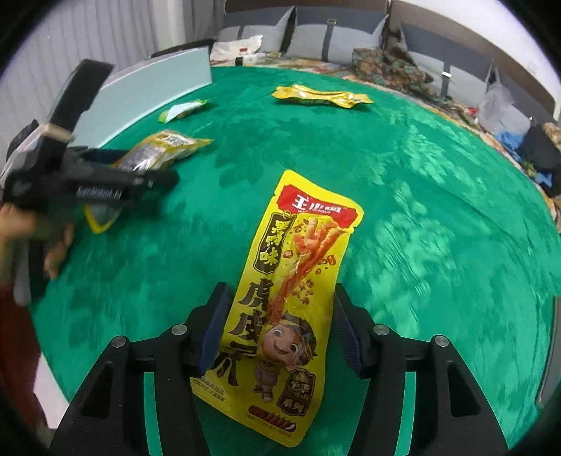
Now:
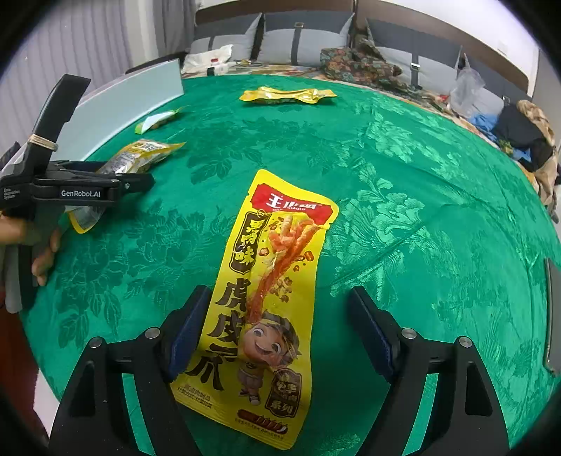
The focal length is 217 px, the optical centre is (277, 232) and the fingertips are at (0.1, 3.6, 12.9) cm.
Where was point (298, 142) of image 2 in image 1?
[332, 151]
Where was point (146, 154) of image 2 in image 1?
[171, 149]
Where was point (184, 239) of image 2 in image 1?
[207, 239]
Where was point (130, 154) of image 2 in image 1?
[154, 147]
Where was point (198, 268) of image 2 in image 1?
[220, 268]
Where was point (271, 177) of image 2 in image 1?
[298, 178]
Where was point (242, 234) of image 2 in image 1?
[267, 234]
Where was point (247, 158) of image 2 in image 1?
[279, 163]
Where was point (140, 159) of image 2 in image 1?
[165, 153]
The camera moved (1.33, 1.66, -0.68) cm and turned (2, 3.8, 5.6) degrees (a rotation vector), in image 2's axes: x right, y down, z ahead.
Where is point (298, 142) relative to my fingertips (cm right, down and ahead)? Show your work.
Same point in image 1: (332, 151)
Lens distortion: small
With the camera's turn undone = (332, 151) rotated by (-2, -3.8, -5.6) degrees = (309, 156)
Shift in y = 156 − 142 = 14 px
Pixels from centre = 156 − 232 = -76 px
Depth = (focal length × move down − pixels from centre × move ahead) / shift = (217 × 1.66 − (-76) × (-0.68)) / 14 = (360.22 − 51.68) / 14 = 308.54 / 14 = 22.0 cm
Right of the camera ≈ 2.2 cm
Down from the camera ≈ -9.7 cm
Offset = (right, down, depth) − fingertips = (2.2, -9.7, 22.0) − (0.1, 3.6, 12.9) = (2.1, -13.3, 9.1) cm
Between the fingers? no
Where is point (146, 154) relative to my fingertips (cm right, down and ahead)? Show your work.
Same point in image 1: (171, 149)
Lens distortion: too large to triangulate
Depth ≈ 19.0 cm
Right of the camera ≈ -14.0 cm
Down from the camera ≈ -8.3 cm
Offset = (right, down, depth) − fingertips = (-14.0, -8.3, 19.0) − (0.1, 3.6, 12.9) = (-14.1, -11.9, 6.1) cm
Between the fingers? no
